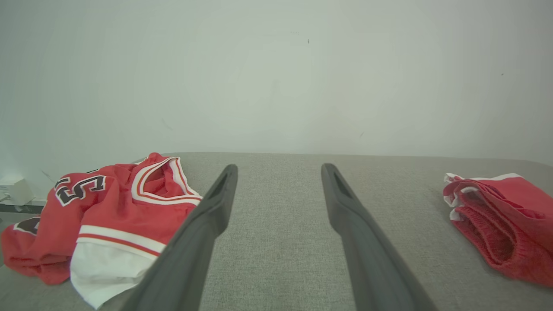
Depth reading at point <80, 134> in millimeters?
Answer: It's about 614 millimeters away.
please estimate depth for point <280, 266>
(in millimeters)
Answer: Its depth is about 223 millimeters.
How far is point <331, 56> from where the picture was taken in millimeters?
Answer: Its depth is about 544 millimeters.
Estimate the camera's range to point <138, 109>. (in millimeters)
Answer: Close to 588 millimeters.
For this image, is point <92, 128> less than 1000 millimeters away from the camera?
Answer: Yep.
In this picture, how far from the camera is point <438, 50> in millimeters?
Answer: Depth: 542 millimeters.
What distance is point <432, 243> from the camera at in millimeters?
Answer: It's about 249 millimeters away.
